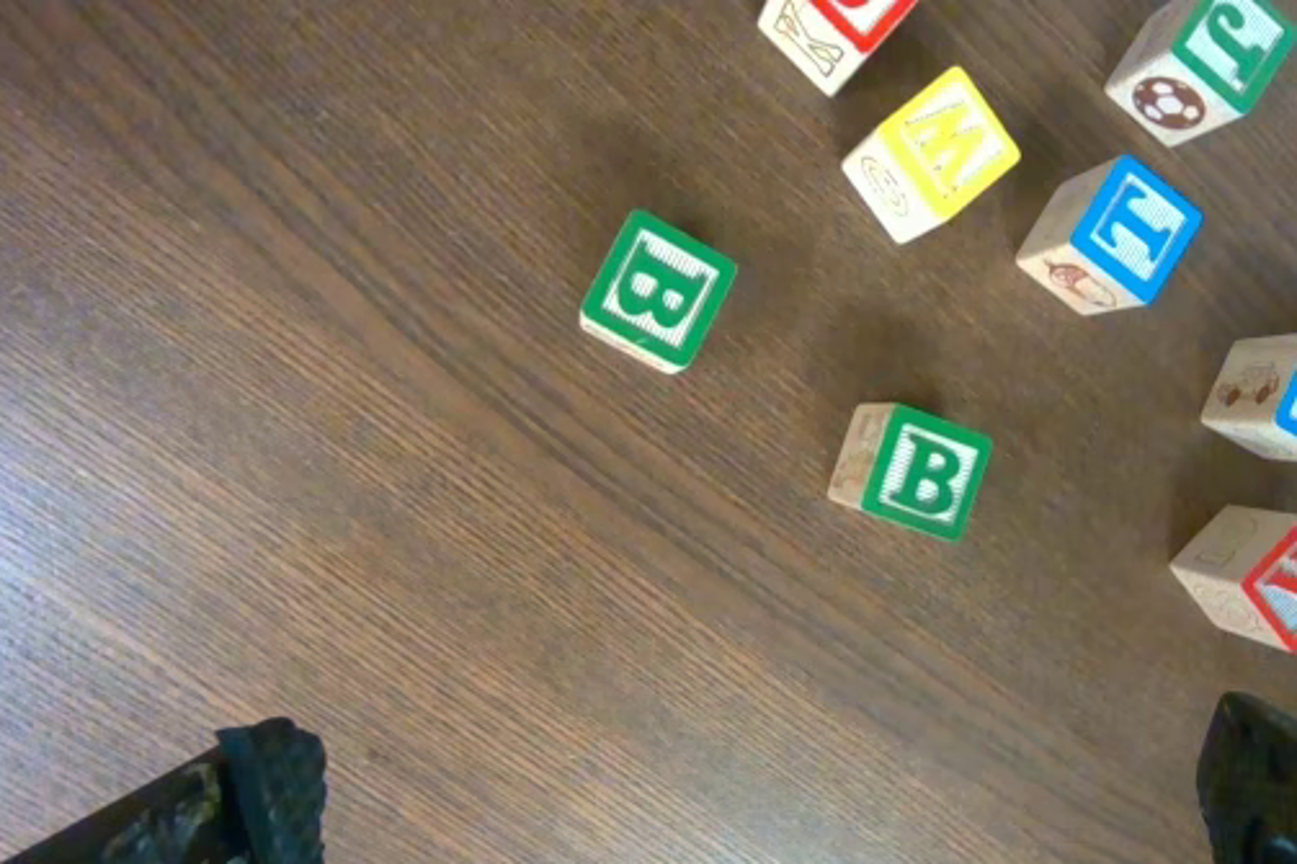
Would the cube seen at column 1115, row 228 have to shift to the right or to the left to be centred horizontally in the shot?
Left.
Given a maximum jaw aperture of 2 centimetres, is the block seen at column 937, row 153 narrow enough to be grasped between the jaws?
No.
Is the cube seen at column 1115, row 228 thinner than 7 centimetres in width?
Yes.
In which direction, left or right, would the block seen at column 937, row 153 need to slide to be horizontally centred in this wrist-camera image?
Left.
